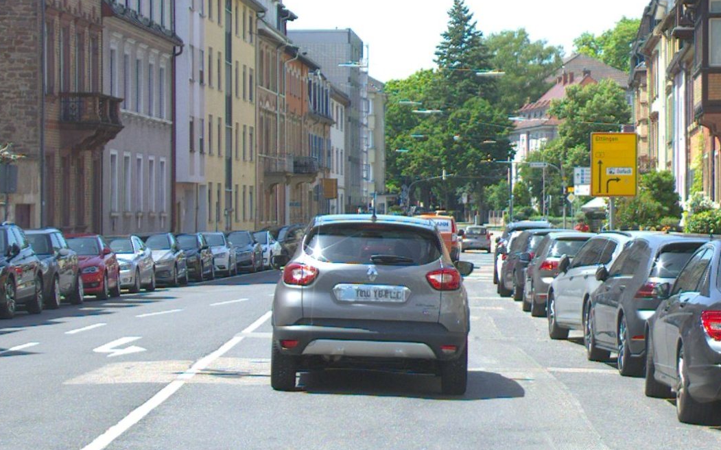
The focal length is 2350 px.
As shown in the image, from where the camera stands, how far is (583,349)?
26953 millimetres

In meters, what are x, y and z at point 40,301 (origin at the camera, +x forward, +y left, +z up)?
(38.79, 5.28, -1.26)

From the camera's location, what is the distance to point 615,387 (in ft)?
68.7

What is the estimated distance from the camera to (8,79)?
56403mm

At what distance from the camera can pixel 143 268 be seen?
181 ft

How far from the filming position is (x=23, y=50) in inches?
2516

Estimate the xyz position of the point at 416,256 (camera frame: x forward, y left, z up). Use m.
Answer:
(19.97, -0.48, -0.27)

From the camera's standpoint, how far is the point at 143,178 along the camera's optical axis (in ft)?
251

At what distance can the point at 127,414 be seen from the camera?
17.7m

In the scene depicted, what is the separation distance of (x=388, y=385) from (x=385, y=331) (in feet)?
4.05

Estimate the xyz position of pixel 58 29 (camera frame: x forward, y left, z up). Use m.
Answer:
(63.99, 8.20, 5.27)

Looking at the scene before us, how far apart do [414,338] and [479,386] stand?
948 millimetres

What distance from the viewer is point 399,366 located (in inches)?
817

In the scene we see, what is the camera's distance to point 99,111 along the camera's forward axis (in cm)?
6668
